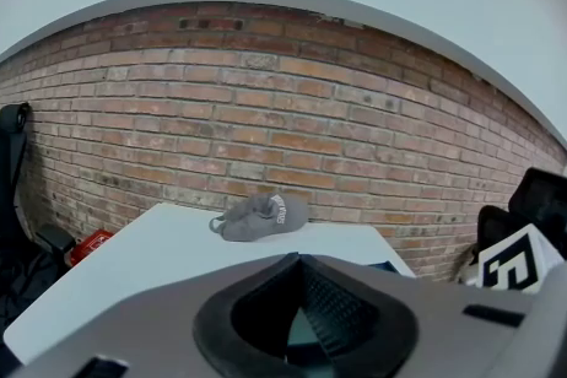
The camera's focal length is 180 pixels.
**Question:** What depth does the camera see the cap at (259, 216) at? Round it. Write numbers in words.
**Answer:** Forty-seven centimetres.

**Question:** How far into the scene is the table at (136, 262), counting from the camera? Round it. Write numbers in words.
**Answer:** Thirty centimetres.

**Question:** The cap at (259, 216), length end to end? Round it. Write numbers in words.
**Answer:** Twenty-nine centimetres.

